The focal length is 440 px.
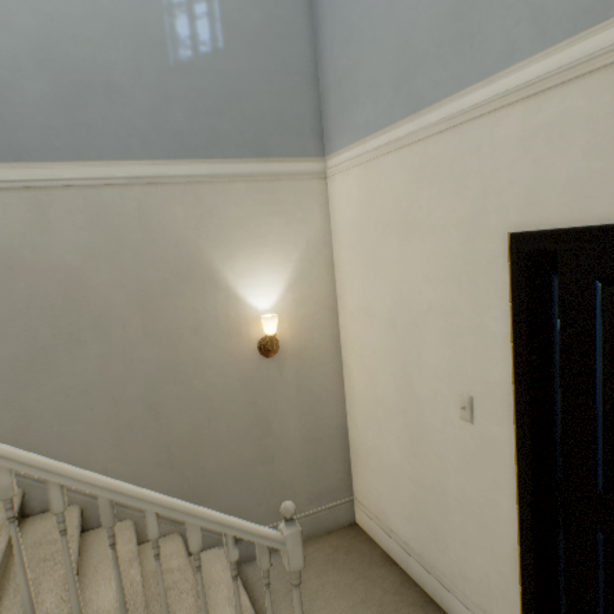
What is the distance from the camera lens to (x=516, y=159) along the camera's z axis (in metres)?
1.67

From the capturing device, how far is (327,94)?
2.79 metres

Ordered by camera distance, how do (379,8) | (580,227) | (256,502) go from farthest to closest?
(256,502)
(379,8)
(580,227)

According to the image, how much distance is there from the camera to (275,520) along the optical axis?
2981 millimetres

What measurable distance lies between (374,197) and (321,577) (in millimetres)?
2308

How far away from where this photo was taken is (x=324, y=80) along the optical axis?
2.80 meters

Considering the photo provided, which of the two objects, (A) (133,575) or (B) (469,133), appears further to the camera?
(A) (133,575)

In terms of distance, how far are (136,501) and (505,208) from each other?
5.53 ft

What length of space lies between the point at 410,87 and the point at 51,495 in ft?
7.20

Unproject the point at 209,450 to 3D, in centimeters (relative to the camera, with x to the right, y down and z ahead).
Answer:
(-62, 90, 274)

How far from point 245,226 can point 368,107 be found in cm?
97

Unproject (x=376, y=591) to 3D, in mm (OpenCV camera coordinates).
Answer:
(400, 1653, 2594)

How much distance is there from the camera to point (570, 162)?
149cm

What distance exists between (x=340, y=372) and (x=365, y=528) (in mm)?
1114

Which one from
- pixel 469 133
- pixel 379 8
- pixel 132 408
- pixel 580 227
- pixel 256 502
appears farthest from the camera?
pixel 256 502

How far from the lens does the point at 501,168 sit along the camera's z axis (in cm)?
173

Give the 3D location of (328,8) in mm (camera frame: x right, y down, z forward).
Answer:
(121, -1774, 2644)

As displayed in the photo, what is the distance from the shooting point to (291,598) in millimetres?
2584

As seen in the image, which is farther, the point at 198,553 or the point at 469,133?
the point at 469,133

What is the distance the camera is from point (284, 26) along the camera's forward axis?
2.73 meters

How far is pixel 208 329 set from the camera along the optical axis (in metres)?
2.68

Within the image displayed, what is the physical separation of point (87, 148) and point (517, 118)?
2.06 metres
